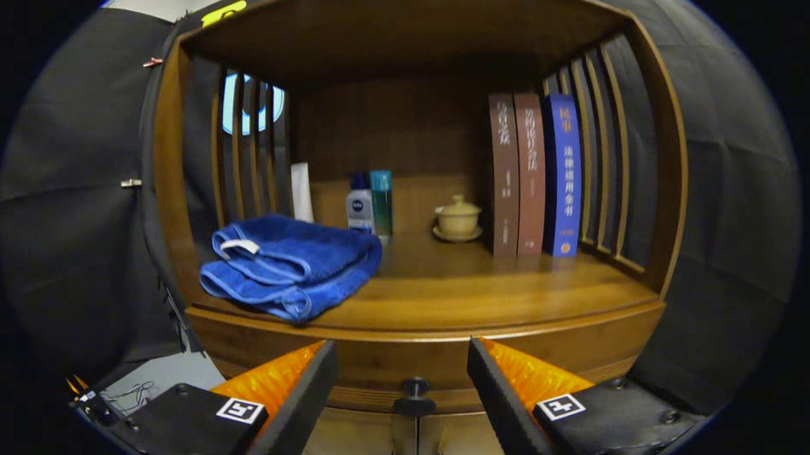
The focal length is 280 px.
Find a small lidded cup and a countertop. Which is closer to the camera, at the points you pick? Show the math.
Small lidded cup: pixel (458, 217), depth ≈ 44.1 cm
Countertop: pixel (464, 287), depth ≈ 29.3 cm
Comparison: 29.3 < 44.1
Closer to the camera: countertop
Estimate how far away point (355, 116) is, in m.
0.512
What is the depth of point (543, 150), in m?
0.342
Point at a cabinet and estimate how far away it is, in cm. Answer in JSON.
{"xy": [413, 338], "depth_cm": 21.1}
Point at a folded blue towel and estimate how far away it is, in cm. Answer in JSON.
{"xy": [290, 264], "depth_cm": 26.2}
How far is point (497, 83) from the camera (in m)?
0.466
